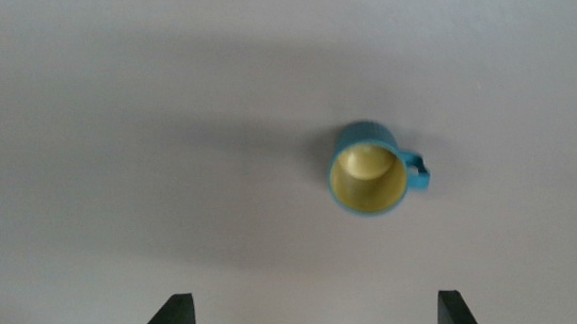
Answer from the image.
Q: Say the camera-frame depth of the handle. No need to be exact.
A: 46 centimeters
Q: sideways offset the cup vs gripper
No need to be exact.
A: right 5 centimeters
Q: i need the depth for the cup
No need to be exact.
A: 50 centimeters
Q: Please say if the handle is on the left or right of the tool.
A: right
